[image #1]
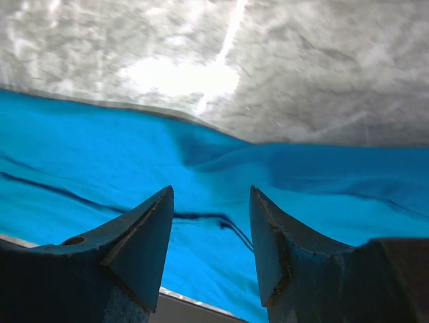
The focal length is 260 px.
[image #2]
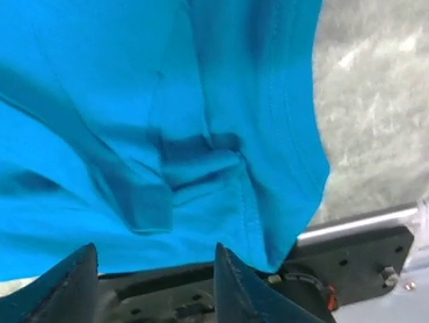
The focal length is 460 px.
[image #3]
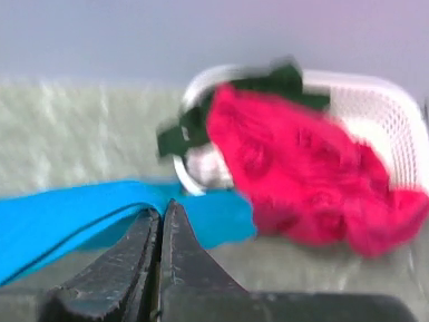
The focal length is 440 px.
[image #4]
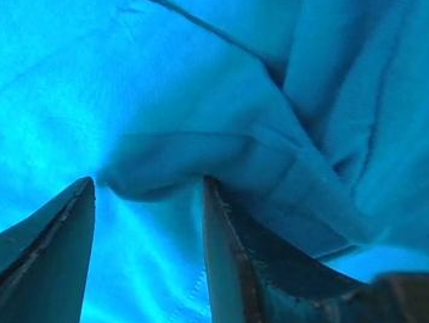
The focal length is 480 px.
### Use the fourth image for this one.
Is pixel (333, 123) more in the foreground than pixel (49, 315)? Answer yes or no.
No

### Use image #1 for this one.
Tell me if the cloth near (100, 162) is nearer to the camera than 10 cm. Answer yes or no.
No

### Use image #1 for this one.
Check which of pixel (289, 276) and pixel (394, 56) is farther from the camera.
Pixel (394, 56)

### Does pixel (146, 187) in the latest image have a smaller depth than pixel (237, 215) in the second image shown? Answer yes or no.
Yes

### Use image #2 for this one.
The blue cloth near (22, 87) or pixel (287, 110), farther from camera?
Pixel (287, 110)

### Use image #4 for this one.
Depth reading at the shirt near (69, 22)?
About 12.7 cm

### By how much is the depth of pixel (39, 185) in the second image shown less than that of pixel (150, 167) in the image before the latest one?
52.6 cm

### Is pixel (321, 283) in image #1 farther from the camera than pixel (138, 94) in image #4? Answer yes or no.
No

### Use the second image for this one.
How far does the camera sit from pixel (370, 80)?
About 23.6 cm

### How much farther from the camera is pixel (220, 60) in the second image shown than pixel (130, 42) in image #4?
7.7 cm

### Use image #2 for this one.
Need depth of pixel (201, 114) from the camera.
About 21.4 cm

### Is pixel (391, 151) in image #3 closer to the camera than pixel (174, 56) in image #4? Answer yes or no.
No

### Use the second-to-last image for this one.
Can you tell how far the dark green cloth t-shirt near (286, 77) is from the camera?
About 70.8 cm

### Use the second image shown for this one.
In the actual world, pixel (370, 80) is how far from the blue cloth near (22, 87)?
About 16.4 cm

